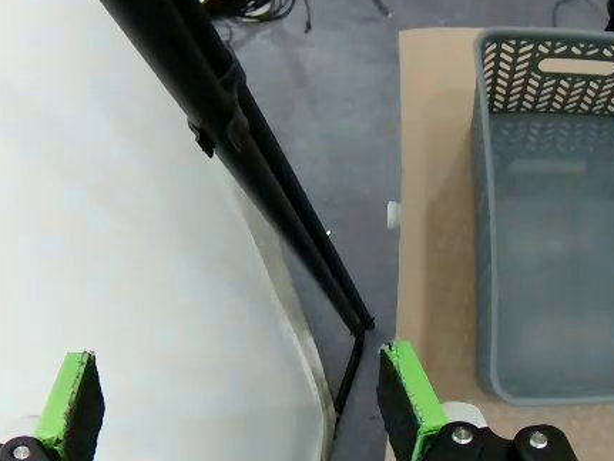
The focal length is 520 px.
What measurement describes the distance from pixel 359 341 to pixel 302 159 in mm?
585

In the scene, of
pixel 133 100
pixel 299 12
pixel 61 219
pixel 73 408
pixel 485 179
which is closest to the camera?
pixel 73 408

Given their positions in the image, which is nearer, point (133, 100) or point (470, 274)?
point (470, 274)

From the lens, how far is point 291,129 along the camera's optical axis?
1.589 meters

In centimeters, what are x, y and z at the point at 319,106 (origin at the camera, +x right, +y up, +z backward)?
(4.3, 38.9, -159.4)

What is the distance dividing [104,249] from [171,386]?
186 mm

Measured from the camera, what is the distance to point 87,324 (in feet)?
1.583

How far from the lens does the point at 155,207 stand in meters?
0.832

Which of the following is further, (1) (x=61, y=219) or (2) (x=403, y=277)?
(1) (x=61, y=219)

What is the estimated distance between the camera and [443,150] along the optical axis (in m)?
0.518

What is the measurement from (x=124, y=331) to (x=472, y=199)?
15.76 inches

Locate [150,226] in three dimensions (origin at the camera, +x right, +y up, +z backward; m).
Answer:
(-0.240, 0.006, -0.768)

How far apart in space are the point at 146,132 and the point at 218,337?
17.72 inches

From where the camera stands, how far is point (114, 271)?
0.591 m

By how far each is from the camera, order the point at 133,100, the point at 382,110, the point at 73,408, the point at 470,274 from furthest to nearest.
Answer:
the point at 382,110
the point at 133,100
the point at 470,274
the point at 73,408

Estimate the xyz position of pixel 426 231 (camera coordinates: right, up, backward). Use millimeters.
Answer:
(116, -2, -493)

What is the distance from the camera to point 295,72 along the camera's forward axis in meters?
1.655

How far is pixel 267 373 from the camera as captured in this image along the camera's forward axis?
0.965 meters

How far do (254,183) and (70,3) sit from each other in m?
0.798

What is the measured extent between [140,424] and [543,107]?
21.03 inches

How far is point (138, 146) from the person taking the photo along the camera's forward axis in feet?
2.997

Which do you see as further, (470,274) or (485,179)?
(470,274)

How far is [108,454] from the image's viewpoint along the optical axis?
0.414 metres
